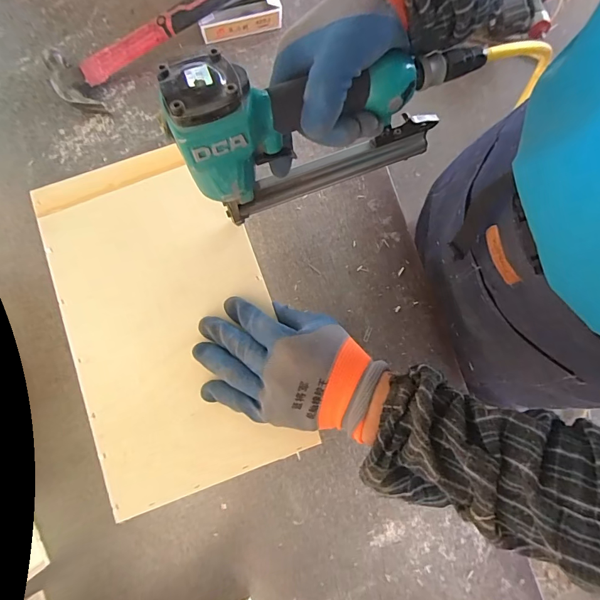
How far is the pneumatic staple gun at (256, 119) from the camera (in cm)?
32.5
